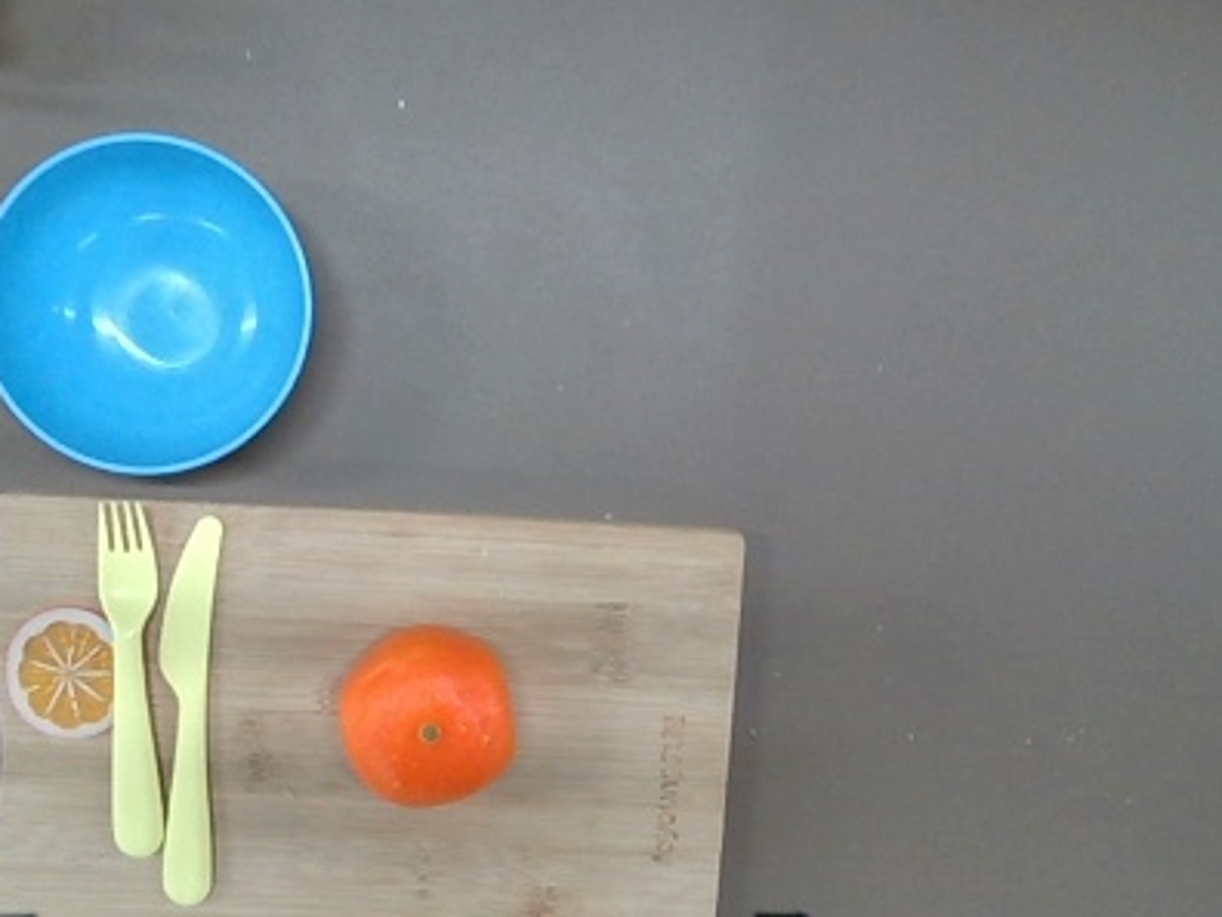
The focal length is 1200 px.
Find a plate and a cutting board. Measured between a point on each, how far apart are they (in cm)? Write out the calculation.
Plate: pixel (140, 276), depth ≈ 50.7 cm
Cutting board: pixel (538, 906), depth ≈ 53.9 cm
Gap in the image plane ≈ 32.7 cm
Depth gap = 53.9 - 50.7 = 3.2 cm
Straight-line distance = √(gap in the image plane² + depth gap²) = √(32.7² + 3.2²) = 32.9 cm
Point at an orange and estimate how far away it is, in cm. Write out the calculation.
Position in the image: (427, 708)
Edge pixels: (408, 627), (443, 800)
Span in pixels = √((443 - 408)² + (800 - 627)²) = 177 px
True span ≈ 7.1 cm
Depth = focal length × true span / span in pixels = 1200 × 7.1 / 177 = 48.1 cm
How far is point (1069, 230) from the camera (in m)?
0.535
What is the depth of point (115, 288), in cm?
50.6
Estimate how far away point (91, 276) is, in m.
0.501
